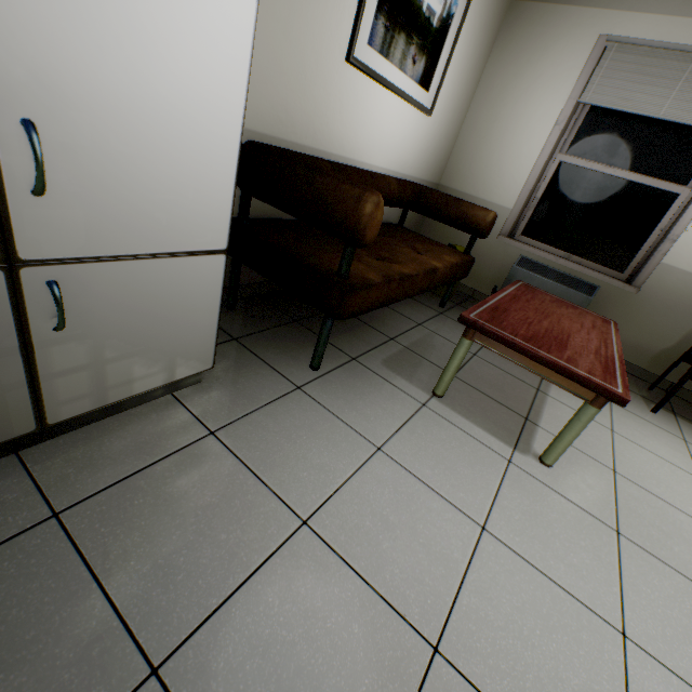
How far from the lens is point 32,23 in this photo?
65cm

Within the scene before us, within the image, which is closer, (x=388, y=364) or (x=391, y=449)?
(x=391, y=449)

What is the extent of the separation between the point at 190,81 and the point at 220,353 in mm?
1181

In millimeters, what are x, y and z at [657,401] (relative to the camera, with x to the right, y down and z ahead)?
(2698, 482, 2992)

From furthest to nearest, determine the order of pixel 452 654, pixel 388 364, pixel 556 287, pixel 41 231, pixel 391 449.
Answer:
pixel 556 287, pixel 388 364, pixel 391 449, pixel 452 654, pixel 41 231

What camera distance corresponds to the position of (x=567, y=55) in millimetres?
3062

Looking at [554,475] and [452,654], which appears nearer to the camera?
[452,654]

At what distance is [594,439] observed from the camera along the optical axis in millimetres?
2148

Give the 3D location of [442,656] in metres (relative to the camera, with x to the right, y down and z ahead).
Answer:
(0.26, 0.85, 0.95)

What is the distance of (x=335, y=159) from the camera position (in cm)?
243

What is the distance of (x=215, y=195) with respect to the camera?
1.11 meters

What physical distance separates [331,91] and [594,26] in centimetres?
260

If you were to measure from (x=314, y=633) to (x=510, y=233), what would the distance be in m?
3.90

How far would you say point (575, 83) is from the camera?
3.06 m

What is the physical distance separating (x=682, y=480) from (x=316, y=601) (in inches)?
92.0

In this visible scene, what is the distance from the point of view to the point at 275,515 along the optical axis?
1.15 m

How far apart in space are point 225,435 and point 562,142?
3941 mm

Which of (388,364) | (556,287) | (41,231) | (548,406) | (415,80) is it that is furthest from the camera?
(556,287)

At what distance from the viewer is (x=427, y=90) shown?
2850 mm

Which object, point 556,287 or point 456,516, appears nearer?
point 456,516

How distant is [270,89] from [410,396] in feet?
5.88

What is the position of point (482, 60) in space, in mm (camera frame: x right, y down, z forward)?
(1311, -2741, 3316)

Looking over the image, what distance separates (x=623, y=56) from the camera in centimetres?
284
